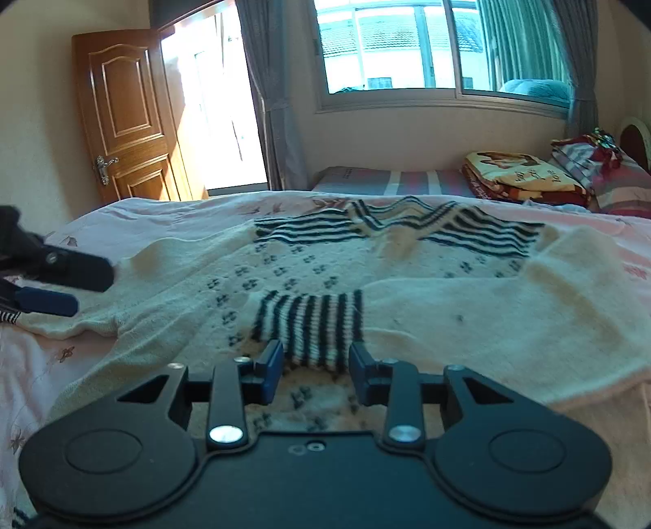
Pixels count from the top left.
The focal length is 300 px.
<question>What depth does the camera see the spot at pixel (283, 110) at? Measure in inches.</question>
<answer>63.1 inches</answer>
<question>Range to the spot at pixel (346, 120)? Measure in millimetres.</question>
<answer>1658 millimetres</answer>
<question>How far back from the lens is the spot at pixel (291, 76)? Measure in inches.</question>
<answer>61.5 inches</answer>
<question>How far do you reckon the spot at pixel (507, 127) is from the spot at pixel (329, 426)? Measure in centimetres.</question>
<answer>190.0 centimetres</answer>
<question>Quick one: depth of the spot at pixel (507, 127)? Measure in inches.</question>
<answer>53.6 inches</answer>
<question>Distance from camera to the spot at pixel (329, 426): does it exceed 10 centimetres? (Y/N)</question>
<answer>Y</answer>
